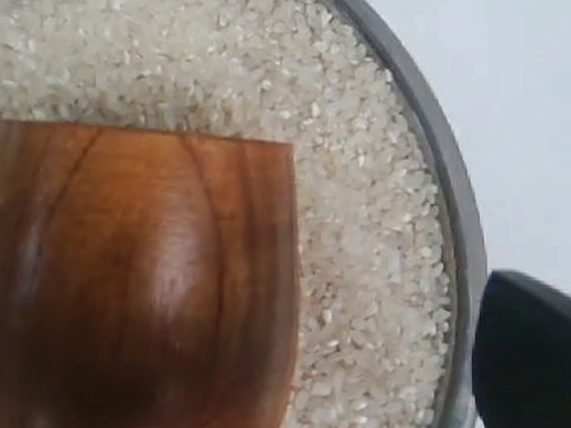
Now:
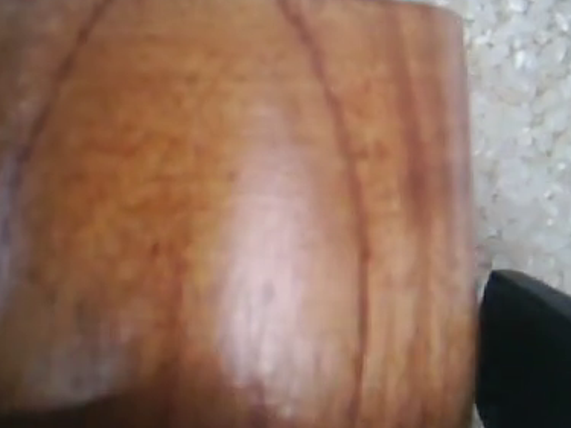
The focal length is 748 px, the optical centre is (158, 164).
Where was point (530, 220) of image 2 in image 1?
[362, 266]
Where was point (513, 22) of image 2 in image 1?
[359, 135]
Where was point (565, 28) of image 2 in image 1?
[394, 141]
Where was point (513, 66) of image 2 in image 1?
[357, 165]
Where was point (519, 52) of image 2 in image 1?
[362, 156]
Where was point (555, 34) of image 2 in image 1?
[386, 144]
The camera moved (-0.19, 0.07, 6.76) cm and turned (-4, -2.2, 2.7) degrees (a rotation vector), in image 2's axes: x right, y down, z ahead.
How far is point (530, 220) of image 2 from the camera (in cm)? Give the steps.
Match in image 1: (362, 266)
Lens distortion: small
With the camera's turn undone = (362, 266) rotated by (4, 2.2, -2.7) degrees = (395, 204)
Disparity in x = 395 − 530 = -135 px
Pixels from centre = 395 − 158 = 237 px
Depth = (focal length × move right − pixels from centre × move ahead) / disparity = (748 × (-0.19) − 237 × 6.76) / (-135) = (-142.12 − 1602.12) / (-135) = -1744.24 / (-135) = 12.9 cm
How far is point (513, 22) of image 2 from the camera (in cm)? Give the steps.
Match in image 1: (359, 135)
Lens distortion: small
With the camera's turn undone = (359, 135) rotated by (4, 2.2, -2.7) degrees = (388, 72)
Disparity in x = 388 − 513 = -125 px
Pixels from centre = 388 − 158 = 230 px
Depth = (focal length × move right − pixels from centre × move ahead) / disparity = (748 × (-0.19) − 230 × 6.76) / (-125) = (-142.12 − 1554.8) / (-125) = -1696.92 / (-125) = 13.6 cm
